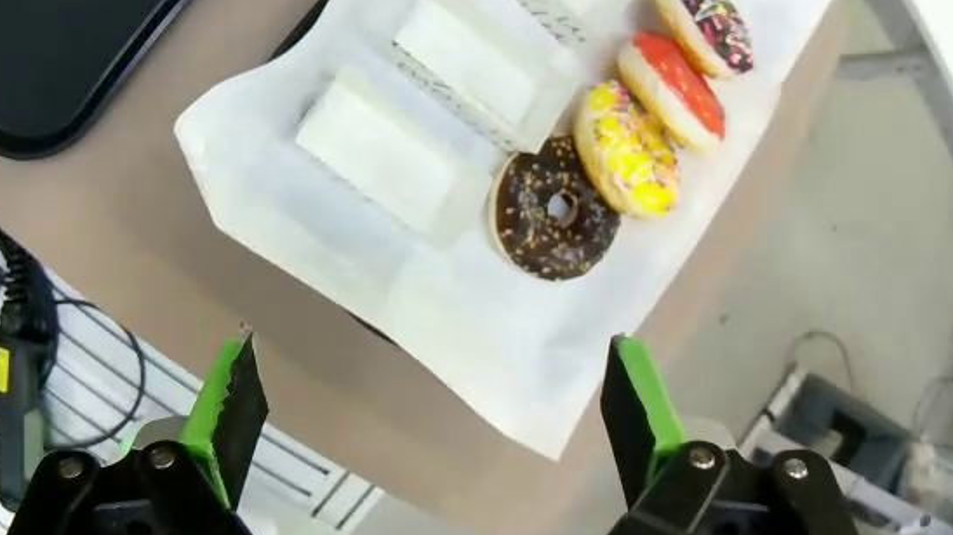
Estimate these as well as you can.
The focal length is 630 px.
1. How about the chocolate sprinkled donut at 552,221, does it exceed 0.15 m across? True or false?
false
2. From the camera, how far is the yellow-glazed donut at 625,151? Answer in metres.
0.366 m or so.
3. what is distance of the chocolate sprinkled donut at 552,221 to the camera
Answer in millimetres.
I'd estimate 385 mm.
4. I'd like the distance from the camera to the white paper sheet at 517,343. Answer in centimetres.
Approximately 39.7 cm.
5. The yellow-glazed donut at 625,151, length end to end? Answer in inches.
Around 3.4 in long.
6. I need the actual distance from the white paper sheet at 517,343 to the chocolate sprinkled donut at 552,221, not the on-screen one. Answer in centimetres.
Approximately 8.3 cm.
